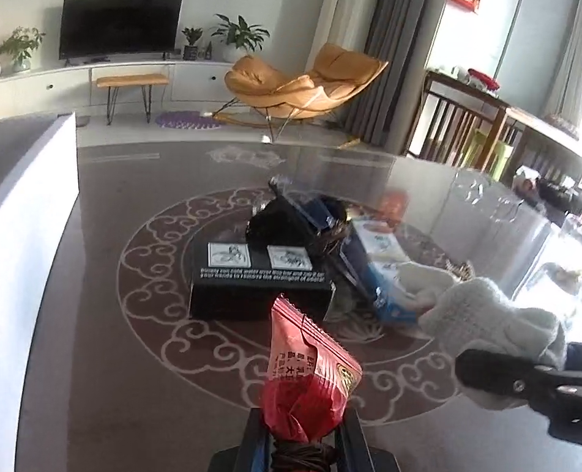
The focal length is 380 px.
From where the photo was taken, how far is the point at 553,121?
8.534 feet

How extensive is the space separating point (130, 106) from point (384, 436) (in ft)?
9.722

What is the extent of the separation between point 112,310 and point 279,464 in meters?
0.214

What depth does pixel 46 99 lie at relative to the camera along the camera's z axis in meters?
2.351

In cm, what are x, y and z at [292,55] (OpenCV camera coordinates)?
(0.8, -162.8, 312.3)

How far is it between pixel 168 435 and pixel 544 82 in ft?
14.335

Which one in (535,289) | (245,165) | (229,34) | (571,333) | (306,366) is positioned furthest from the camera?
(229,34)

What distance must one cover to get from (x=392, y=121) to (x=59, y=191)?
9.546 feet

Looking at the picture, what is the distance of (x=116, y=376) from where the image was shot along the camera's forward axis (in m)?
0.215

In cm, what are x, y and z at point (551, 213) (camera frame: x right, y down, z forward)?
(78.8, -11.8, 97.3)

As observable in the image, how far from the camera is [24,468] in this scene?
5.67 inches

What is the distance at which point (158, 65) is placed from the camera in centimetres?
261.4

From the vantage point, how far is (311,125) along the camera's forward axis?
306.7 centimetres

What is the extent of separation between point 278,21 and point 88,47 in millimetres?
1549

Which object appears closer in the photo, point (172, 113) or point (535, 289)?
point (535, 289)

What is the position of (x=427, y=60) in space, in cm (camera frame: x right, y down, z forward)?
(99.5, -139.7, 255.1)

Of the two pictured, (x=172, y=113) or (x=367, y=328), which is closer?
(x=367, y=328)

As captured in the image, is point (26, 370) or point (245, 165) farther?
point (245, 165)

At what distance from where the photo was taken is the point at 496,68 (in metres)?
2.862

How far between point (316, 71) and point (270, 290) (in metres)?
2.700

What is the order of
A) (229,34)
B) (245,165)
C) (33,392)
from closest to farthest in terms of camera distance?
(33,392)
(245,165)
(229,34)

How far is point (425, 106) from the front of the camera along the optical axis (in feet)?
8.848

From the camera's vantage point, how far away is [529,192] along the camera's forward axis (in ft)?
3.541
